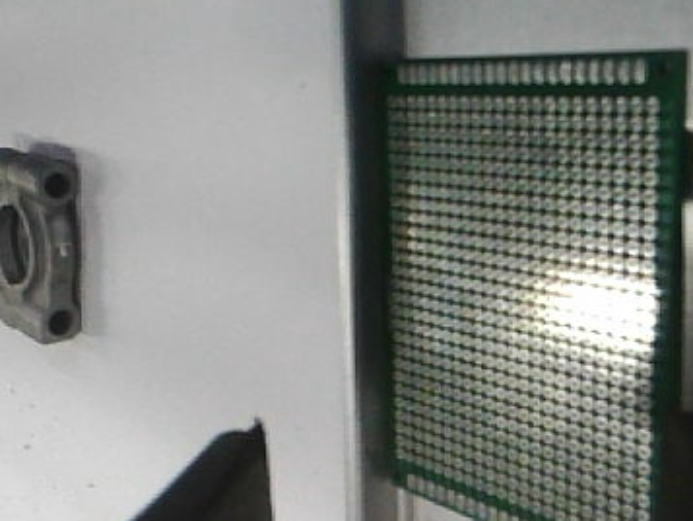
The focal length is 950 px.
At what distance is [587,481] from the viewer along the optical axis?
149 millimetres

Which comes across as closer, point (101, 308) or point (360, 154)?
point (360, 154)

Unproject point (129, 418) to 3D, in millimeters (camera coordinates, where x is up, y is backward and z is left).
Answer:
(-44, -278, 60)

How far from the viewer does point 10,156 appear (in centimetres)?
29.0

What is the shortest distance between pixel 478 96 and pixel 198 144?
93 mm

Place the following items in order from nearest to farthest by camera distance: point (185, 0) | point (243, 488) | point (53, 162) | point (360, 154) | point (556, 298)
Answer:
point (243, 488)
point (556, 298)
point (360, 154)
point (185, 0)
point (53, 162)

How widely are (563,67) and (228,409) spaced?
13.1cm

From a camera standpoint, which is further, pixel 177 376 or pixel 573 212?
pixel 177 376

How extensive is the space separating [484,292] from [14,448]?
243 millimetres

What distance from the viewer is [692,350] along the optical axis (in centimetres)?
13.1

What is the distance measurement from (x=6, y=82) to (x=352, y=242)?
0.582 feet

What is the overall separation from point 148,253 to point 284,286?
0.194ft

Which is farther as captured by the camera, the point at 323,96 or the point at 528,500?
the point at 323,96

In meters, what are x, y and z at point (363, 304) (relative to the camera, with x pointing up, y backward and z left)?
(-0.008, -0.177, -0.003)

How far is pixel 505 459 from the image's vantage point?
0.162 metres

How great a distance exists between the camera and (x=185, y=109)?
0.756ft

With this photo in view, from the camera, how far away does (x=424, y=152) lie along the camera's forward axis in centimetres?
16.6

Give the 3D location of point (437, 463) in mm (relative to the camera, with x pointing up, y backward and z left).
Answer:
(-37, -175, -17)

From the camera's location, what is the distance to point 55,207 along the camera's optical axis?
278mm

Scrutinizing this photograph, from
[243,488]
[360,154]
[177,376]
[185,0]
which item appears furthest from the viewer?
[177,376]

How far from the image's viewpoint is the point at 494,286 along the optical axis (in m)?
0.158

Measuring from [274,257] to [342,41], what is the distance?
0.060m

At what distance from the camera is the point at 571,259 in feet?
0.474
